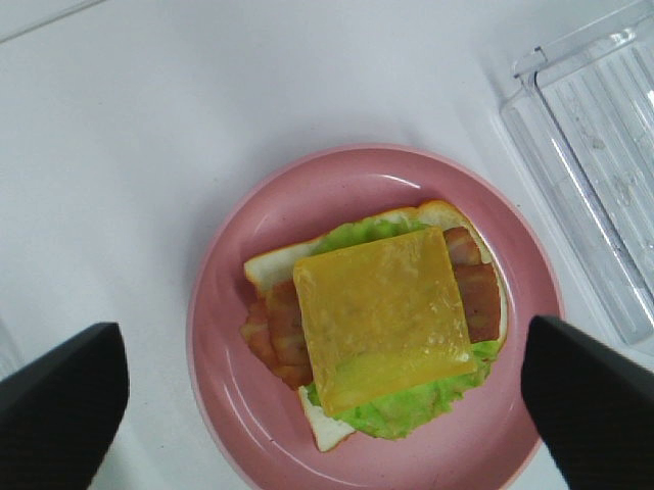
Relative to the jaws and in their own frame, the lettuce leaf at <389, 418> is 4 centimeters to the right, 12 centimeters down and 11 centimeters forward.
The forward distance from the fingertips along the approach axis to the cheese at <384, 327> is 13 centimeters.
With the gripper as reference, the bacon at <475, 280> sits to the right.
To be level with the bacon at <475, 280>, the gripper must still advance 15 centimeters.
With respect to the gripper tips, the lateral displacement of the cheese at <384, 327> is 3 centimeters to the right.
